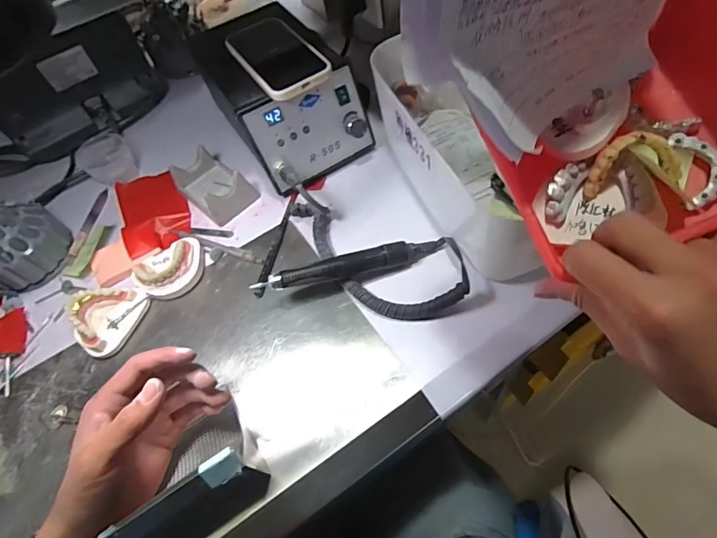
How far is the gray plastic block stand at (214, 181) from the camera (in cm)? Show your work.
Endpoints: (172, 166), (228, 222)
Real size ≈ 10.1 cm
Size in the image = √((228 - 172)² + (222 - 166)²) = 79 px
Focal length ≈ 420 px
Depth = focal length × real size / size in the image = 420 × 10.1 / 79 = 53.7 cm
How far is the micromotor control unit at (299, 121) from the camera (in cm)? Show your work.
Endpoints: (243, 14), (332, 173)
Real size ≈ 23.1 cm
Size in the image = √((332 - 243)² + (173 - 14)²) = 182 px
Depth = focal length × real size / size in the image = 420 × 23.1 / 182 = 53.3 cm
